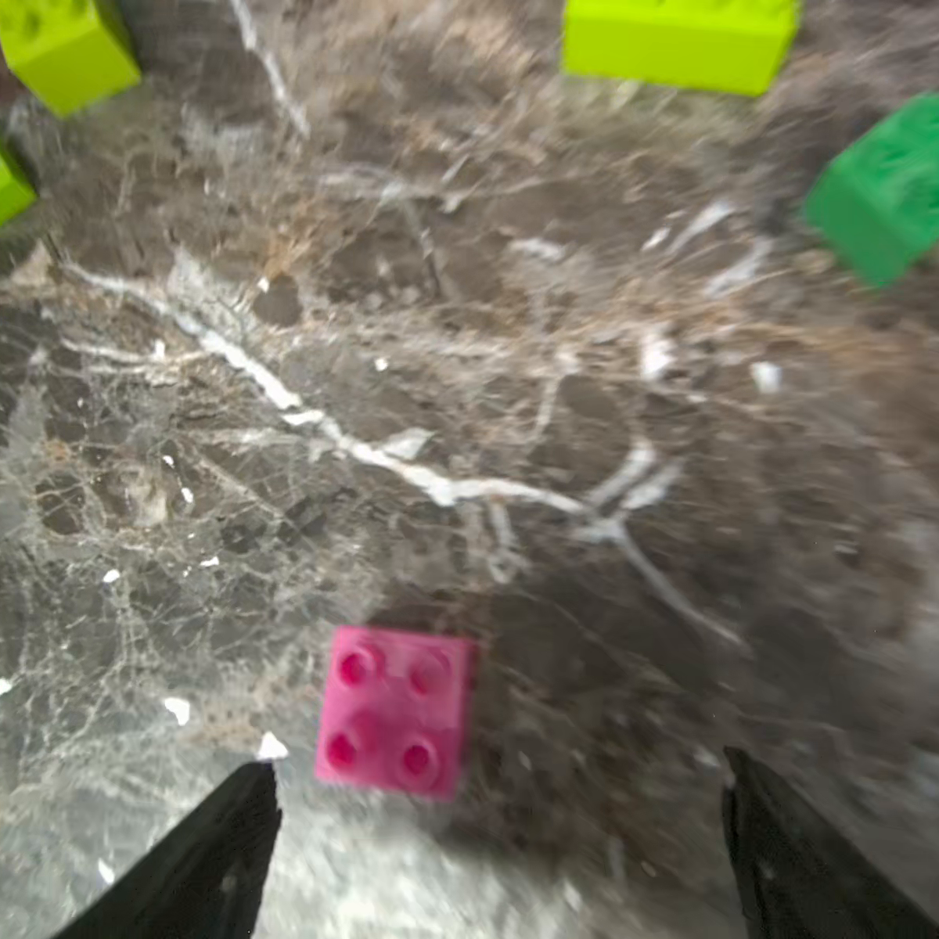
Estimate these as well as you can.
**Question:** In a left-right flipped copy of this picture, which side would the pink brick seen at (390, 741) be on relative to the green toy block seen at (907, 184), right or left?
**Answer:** Right.

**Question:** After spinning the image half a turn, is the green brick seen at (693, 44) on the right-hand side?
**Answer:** No.

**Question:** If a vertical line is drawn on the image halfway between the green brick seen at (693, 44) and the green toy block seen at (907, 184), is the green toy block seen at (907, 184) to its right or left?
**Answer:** Right.

